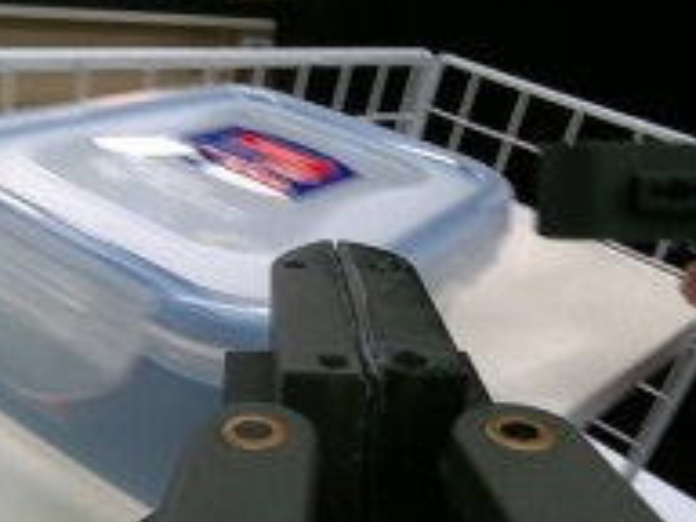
Between point 378,389 and point 251,516, the one lying at greater depth is point 378,389.
Between point 549,67 and point 433,371, the one lying at greater depth is point 549,67.
Between point 226,487 and point 324,12, the one lying at greater depth is point 324,12.
The depth at point 190,487 is 66 mm.
The estimated distance from point 190,487 to point 378,389 is 28 mm.
Going straight from point 433,371 to point 251,516 covers 32 mm.
